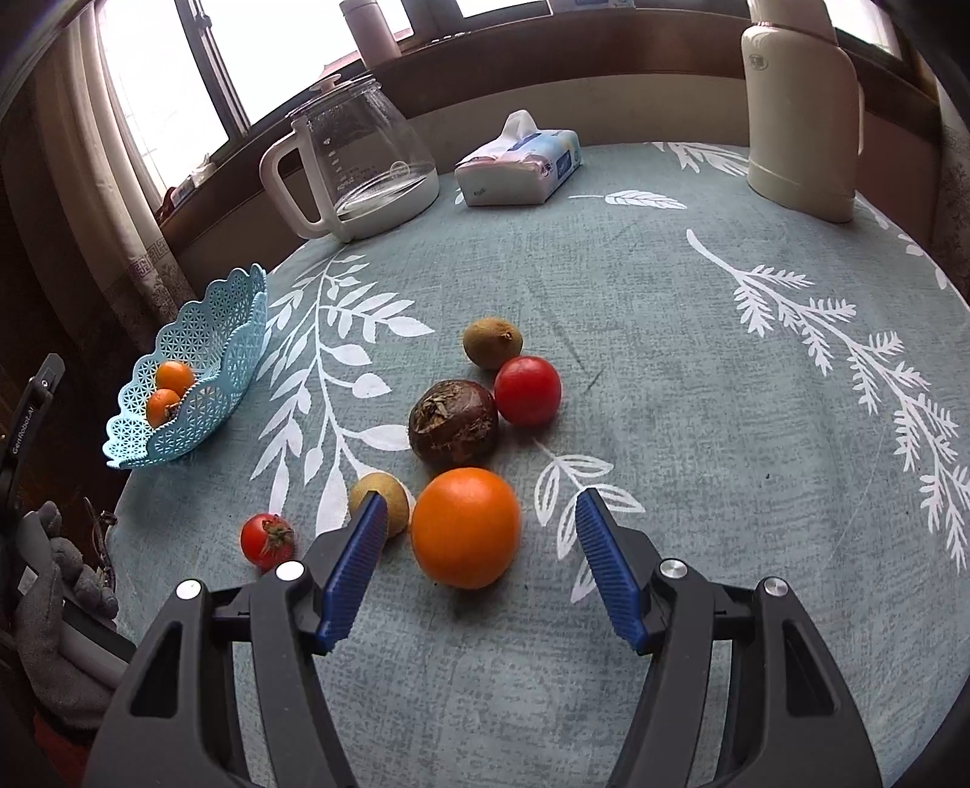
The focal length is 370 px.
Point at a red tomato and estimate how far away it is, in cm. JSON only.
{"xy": [527, 381], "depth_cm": 15.1}
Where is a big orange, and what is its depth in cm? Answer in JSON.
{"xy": [466, 515], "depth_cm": 11.1}
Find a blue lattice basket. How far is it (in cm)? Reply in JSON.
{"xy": [217, 332], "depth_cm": 30.9}
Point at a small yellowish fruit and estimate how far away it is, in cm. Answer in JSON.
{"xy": [382, 482], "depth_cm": 14.2}
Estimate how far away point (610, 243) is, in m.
0.231
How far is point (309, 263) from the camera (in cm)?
39.3
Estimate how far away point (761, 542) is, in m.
0.098
